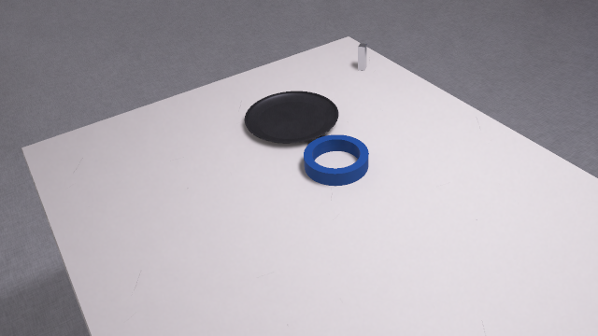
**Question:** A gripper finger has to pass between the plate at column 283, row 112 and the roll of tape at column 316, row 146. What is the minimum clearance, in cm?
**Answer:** 1.9

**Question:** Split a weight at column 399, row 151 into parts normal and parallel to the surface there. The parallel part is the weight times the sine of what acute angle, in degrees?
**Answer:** 0

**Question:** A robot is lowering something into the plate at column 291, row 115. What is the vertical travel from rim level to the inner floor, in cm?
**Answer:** 0.9

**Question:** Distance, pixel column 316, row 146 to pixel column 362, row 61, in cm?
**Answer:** 30.2

